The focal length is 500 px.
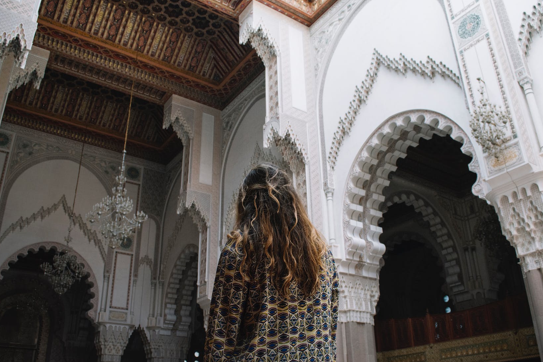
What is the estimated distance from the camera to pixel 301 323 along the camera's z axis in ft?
4.24

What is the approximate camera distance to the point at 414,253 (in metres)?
12.1

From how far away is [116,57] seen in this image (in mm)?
8406

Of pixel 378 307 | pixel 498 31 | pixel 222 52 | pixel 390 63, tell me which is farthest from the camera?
pixel 378 307

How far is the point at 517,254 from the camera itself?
423 centimetres

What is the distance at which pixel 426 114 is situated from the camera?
5.39 metres

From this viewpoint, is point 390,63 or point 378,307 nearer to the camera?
point 390,63

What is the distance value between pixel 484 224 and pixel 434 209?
974 mm

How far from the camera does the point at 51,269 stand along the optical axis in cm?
905

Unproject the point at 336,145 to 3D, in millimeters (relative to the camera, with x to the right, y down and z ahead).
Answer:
(838, -450, 6381)

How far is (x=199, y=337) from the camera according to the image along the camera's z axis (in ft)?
40.5

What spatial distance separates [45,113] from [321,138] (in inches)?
248

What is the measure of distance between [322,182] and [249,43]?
9.68 ft

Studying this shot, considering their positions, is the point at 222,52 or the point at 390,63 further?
the point at 222,52

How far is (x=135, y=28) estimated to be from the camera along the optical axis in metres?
8.31

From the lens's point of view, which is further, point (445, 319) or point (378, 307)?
point (378, 307)

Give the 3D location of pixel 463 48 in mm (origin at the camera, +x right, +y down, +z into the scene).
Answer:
(1913, -1318, 4977)

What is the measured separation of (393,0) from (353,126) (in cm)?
162

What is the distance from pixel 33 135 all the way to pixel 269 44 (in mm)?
5829

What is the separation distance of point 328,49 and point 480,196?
3373 millimetres

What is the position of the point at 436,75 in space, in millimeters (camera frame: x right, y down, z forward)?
(1763, -1129, 5326)

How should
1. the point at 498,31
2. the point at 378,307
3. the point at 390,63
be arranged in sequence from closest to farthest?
the point at 498,31
the point at 390,63
the point at 378,307

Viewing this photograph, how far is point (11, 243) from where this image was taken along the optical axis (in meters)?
9.07
